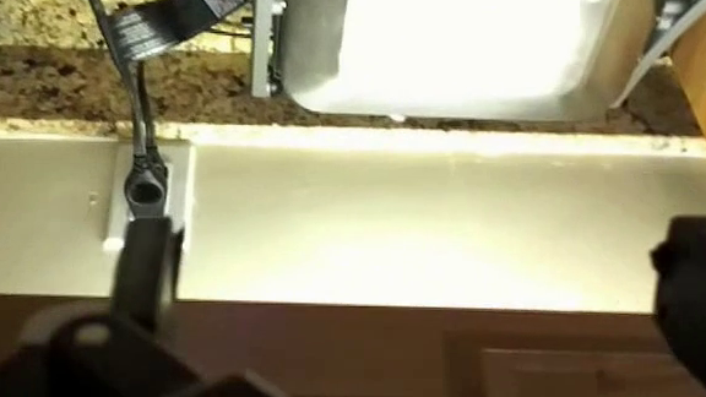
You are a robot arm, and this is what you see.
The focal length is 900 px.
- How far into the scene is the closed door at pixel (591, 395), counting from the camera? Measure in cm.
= 32.5
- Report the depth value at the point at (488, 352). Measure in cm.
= 35.3
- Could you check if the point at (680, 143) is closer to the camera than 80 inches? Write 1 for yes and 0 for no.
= 1
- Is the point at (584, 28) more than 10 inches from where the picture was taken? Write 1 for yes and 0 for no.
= 1
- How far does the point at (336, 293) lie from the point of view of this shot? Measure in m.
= 0.755
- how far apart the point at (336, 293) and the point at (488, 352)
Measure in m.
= 0.407
